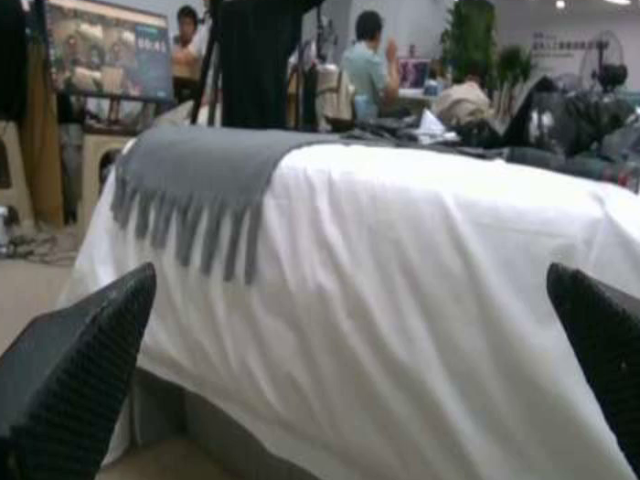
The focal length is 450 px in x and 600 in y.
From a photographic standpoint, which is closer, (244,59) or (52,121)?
(244,59)

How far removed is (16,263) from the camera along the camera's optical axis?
1.890 meters

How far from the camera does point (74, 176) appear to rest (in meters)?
2.383

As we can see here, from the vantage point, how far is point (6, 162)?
7.281ft

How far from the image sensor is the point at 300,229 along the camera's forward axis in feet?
1.761

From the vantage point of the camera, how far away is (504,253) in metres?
0.398

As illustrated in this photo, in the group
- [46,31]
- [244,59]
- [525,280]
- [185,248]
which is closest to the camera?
[525,280]

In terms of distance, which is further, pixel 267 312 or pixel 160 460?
pixel 160 460

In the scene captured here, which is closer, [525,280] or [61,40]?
[525,280]

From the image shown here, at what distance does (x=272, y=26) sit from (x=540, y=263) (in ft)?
3.882

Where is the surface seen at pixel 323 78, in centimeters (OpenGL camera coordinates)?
(2.9, 92.5, -347.1)

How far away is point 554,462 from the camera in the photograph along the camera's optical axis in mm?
348

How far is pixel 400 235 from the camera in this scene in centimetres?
45.2

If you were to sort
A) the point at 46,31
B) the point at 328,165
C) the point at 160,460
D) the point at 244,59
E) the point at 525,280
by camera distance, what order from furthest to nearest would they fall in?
the point at 46,31
the point at 244,59
the point at 160,460
the point at 328,165
the point at 525,280

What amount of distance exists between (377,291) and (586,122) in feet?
2.287

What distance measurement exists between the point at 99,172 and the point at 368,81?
87.23 inches

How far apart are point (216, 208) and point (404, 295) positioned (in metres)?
0.326

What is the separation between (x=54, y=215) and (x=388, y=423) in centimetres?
241.7

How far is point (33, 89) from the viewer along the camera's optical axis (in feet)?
7.363

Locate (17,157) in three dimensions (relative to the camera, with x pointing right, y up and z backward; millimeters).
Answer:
(-1523, 311, -2249)

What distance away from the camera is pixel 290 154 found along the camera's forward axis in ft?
1.946

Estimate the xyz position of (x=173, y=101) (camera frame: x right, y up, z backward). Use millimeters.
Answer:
(-790, 563, -2441)

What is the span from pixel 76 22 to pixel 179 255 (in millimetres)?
1784
